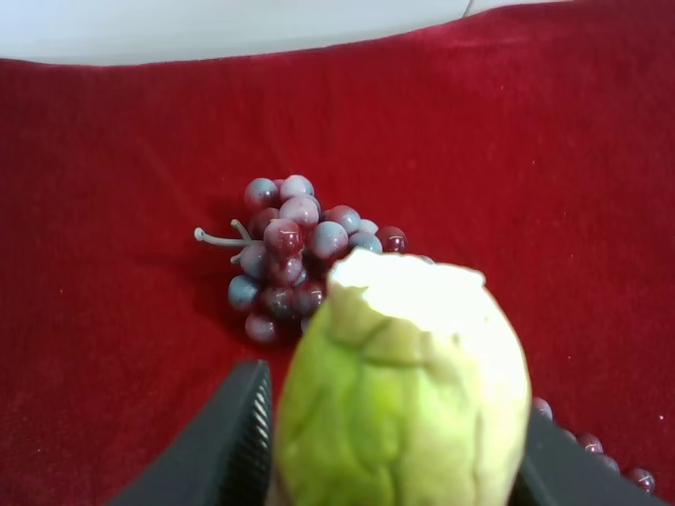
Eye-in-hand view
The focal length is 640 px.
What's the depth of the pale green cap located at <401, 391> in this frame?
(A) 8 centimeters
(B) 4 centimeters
A
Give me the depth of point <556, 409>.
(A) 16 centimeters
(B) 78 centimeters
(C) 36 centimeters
C
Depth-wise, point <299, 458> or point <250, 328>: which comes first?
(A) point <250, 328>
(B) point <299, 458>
B
